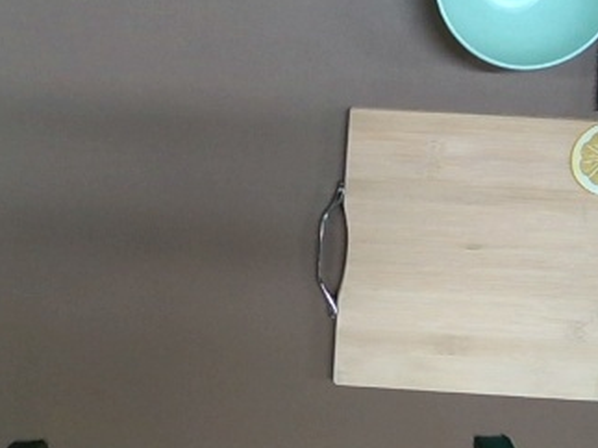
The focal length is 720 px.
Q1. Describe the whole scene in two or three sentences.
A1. A light wooden cutting board with a metal handle lies on a plain brownish-grey surface, running off the right side of the view. A lemon slice, or something that looks like one, is partly visible at the right edge of the board, and part of a turquoise bowl shows at the top right. Two small dark tips, probably the gripper's, poke in at the bottom edge.

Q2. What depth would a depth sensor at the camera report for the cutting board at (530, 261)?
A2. Somewhere near 0.582 m.

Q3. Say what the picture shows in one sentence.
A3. The picture shows a wooden cutting board with a metal handle on a brownish-grey surface, with part of a turquoise bowl and what looks like a lemon slice at the right.

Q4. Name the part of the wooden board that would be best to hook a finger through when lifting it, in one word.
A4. Handle

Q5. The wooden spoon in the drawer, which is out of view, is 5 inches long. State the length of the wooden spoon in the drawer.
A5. The wooden spoon is 5 inches long.

